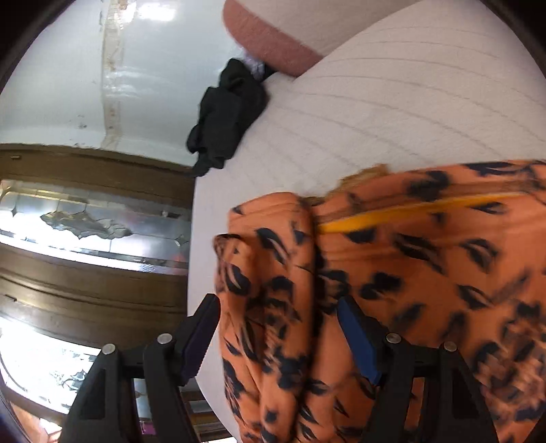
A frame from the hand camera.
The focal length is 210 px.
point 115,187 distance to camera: 778 millimeters
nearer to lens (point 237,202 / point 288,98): point 288,98
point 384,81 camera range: 154 millimeters
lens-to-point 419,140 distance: 126 millimeters
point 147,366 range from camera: 53 millimeters
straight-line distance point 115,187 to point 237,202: 841 millimeters
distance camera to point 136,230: 837 millimeters
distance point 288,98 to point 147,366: 393 millimeters
